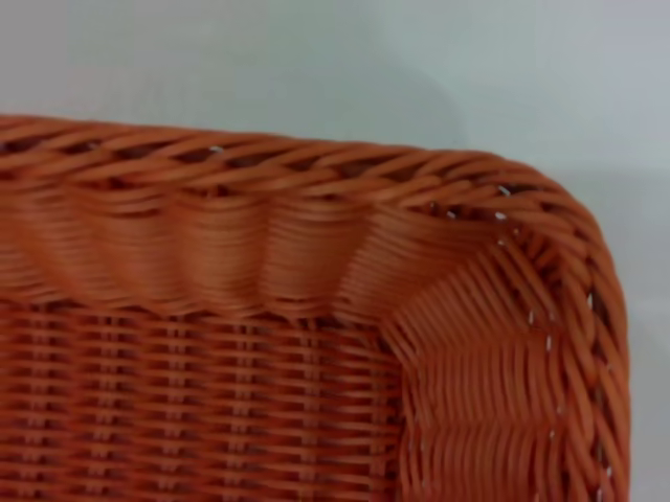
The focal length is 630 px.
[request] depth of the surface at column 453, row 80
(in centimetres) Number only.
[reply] 27.5
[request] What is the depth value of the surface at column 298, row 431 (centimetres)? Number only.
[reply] 23.7
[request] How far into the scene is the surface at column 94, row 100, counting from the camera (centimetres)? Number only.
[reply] 24.4
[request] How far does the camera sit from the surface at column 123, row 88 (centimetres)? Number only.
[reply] 24.5
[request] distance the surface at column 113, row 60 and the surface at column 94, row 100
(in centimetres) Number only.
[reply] 1.7
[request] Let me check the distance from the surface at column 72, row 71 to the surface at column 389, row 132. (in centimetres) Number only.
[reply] 12.5
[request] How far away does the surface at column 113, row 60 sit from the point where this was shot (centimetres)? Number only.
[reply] 24.5
